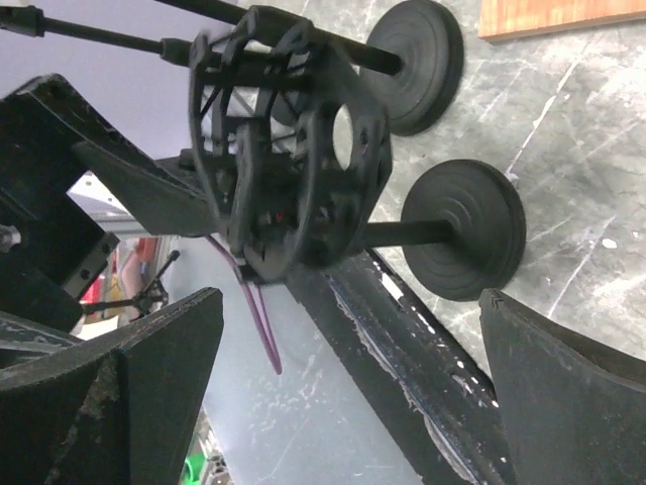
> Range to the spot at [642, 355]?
9.3 inches.
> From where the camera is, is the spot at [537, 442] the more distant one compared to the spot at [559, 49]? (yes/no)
No.
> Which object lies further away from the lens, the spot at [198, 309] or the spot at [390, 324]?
The spot at [390, 324].
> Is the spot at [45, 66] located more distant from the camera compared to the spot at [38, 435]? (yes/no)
Yes.
